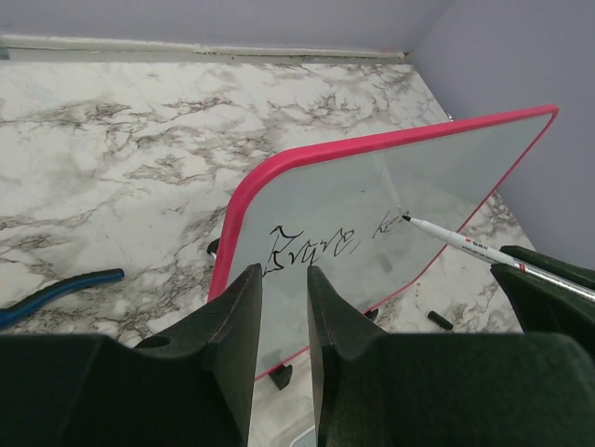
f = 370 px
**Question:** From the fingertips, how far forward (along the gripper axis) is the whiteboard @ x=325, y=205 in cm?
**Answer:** 4.4

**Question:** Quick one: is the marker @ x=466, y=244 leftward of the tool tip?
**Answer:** No

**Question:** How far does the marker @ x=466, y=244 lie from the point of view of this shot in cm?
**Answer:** 24.8

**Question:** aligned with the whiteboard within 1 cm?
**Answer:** No

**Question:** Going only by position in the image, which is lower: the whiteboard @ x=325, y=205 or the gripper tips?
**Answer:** The gripper tips

